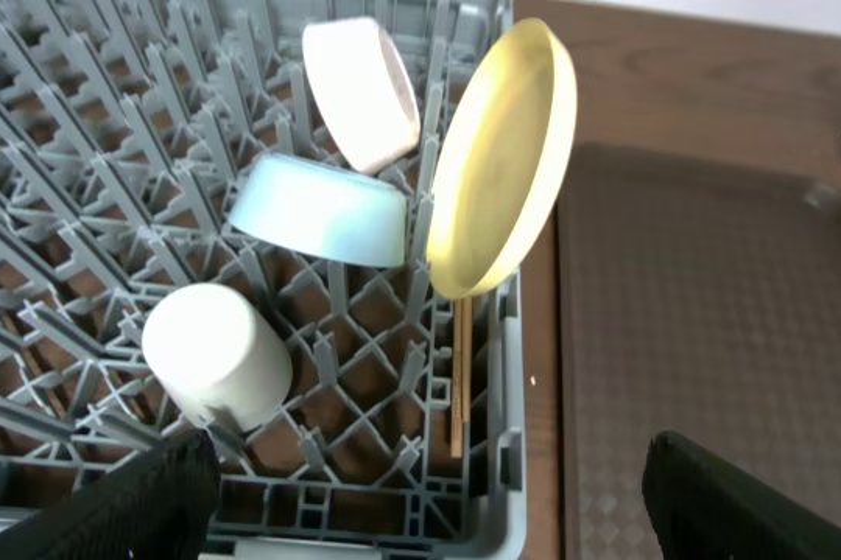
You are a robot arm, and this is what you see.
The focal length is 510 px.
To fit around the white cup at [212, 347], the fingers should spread 6.1 cm.
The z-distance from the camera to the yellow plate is 35.8 cm.
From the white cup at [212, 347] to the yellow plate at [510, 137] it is 23.8 cm.
